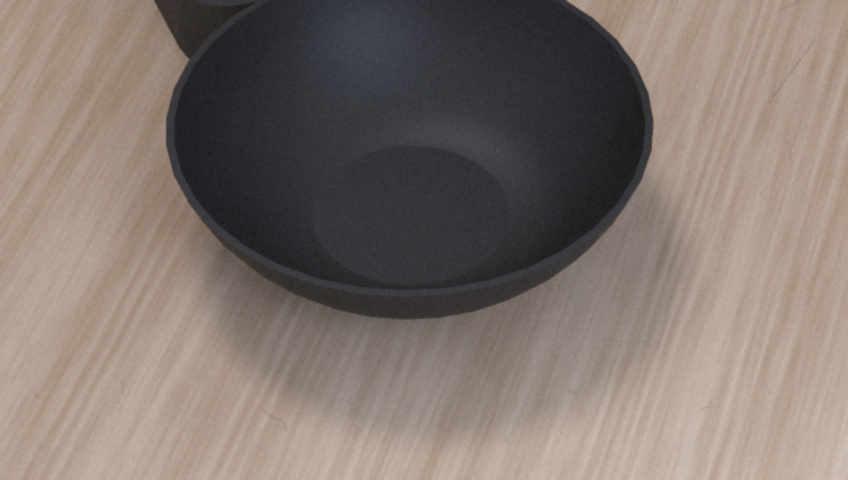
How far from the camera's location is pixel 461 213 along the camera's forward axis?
1.00 m

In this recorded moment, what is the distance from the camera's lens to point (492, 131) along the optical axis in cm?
102.8

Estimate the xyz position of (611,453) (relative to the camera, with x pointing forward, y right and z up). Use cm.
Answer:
(92.6, 6.4, -7.3)

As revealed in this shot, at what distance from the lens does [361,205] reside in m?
1.01

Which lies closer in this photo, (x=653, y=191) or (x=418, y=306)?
(x=418, y=306)

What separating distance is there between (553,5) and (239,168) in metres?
0.13

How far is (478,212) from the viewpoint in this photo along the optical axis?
100.3 cm

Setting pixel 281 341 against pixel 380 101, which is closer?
pixel 281 341

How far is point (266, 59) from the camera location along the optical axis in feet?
3.34

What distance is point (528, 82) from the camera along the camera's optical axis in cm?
102.5

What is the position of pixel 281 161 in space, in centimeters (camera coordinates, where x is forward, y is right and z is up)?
(101.4, -5.3, 2.9)

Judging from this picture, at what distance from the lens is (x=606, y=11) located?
3.571 ft

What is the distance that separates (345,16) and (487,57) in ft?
0.18

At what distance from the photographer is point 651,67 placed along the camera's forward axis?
106.4cm

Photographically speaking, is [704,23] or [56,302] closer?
[56,302]

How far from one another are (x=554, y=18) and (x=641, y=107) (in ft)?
0.21

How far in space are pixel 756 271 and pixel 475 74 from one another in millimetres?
135
